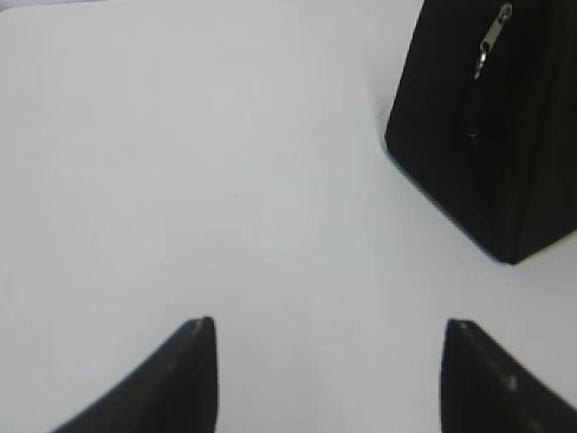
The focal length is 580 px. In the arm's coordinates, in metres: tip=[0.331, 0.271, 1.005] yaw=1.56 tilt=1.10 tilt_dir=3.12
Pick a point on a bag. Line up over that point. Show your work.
Bag: at (530, 118)
Spot straight below the gripper: below the image
Offset right in the image ≈ 0.122 m
Offset up in the image ≈ 0.212 m
Image right, in the arm's axes = (cos(yaw), sin(yaw)) = (cos(1.56), sin(1.56)) = (0.011, 1.000)
Image up, in the arm's axes = (-sin(yaw), cos(yaw)) = (-1.000, 0.011)
Move = offset right × image right + offset up × image up = 0.122 × (0.011, 1.000) + 0.212 × (-1.000, 0.011) = (-0.211, 0.124) m
Goal = tip + move = (0.331, 0.271) + (-0.211, 0.124) = (0.120, 0.395) m
Length of the move = √((-0.211)² + 0.124²) = 0.245 m
Lined up to begin with (within 0.02 m)? 0.245 ≥ 0.02, so no
